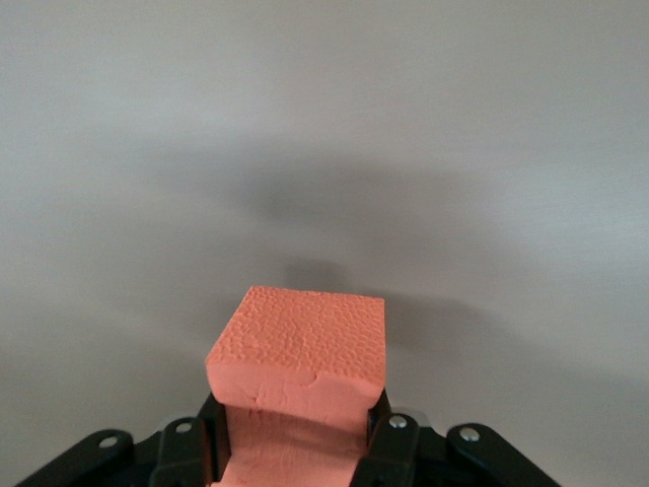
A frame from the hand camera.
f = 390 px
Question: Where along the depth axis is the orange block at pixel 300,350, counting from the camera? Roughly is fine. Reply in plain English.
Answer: 13 centimeters or so.

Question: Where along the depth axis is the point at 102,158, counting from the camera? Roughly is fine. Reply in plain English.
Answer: 28 centimeters or so.

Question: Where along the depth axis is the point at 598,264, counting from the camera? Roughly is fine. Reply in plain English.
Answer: 20 centimeters or so.

